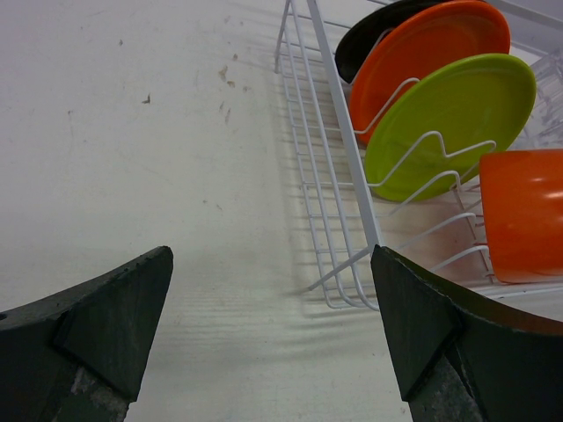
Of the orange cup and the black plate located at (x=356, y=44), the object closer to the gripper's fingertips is the orange cup.
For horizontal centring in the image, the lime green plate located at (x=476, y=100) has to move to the left.
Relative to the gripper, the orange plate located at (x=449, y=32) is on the right.
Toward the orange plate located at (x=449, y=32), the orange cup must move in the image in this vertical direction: up.
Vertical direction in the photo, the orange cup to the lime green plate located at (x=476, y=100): up.
